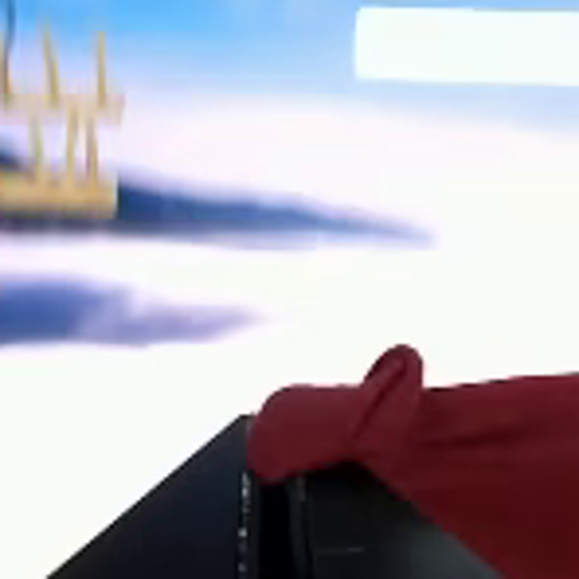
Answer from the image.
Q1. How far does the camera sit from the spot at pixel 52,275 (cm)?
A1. 68.3 cm

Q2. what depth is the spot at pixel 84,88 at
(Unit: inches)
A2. 28.1 in

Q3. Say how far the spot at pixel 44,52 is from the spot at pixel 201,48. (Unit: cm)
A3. 12.2 cm

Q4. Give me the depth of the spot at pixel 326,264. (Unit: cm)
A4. 72.4 cm

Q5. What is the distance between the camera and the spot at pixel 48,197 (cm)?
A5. 70.6 cm

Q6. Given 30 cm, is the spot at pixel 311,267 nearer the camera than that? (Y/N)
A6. N

